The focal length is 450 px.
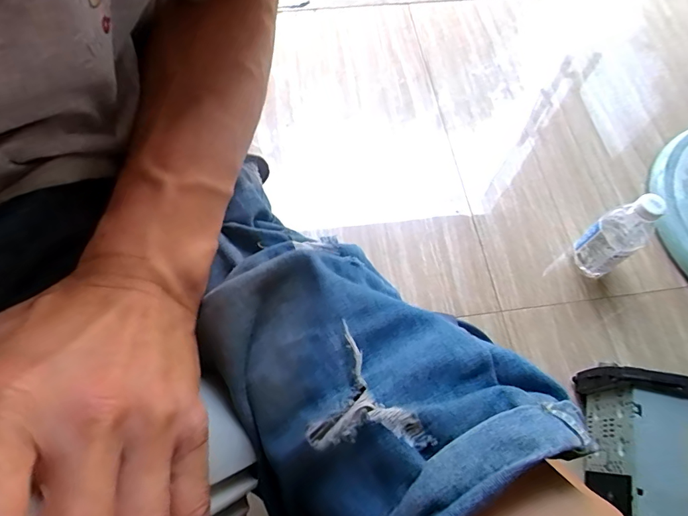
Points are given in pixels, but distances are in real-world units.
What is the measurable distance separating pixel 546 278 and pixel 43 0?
648 mm

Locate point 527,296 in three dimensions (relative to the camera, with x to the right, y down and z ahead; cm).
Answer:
(26.3, 5.6, 64.5)

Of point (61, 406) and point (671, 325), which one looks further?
point (671, 325)

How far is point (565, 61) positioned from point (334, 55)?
0.867m

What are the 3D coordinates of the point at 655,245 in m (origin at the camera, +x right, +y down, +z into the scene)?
(0.452, -0.019, 0.653)

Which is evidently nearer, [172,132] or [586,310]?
[172,132]

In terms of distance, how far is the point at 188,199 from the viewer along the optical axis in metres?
0.232

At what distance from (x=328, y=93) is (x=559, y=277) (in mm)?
504

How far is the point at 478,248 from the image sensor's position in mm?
686

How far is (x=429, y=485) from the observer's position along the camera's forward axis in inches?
6.87

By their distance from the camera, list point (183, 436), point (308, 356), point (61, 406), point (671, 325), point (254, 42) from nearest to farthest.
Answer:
1. point (61, 406)
2. point (183, 436)
3. point (308, 356)
4. point (254, 42)
5. point (671, 325)

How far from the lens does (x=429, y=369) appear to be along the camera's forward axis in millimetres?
215

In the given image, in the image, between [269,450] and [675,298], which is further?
[675,298]

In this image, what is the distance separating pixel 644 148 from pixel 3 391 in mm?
855

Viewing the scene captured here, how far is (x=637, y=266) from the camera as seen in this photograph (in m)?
0.650

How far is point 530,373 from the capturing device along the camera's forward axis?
0.229 m

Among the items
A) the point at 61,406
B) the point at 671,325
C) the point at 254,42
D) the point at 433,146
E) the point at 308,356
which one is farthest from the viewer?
the point at 433,146

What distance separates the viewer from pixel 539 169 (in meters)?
0.756

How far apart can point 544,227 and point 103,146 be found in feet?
2.107

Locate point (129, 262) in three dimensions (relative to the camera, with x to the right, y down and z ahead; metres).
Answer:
(-0.100, 0.002, 0.209)

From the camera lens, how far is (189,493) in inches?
7.22

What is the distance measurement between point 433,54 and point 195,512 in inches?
33.82

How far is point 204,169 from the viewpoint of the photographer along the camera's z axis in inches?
9.43
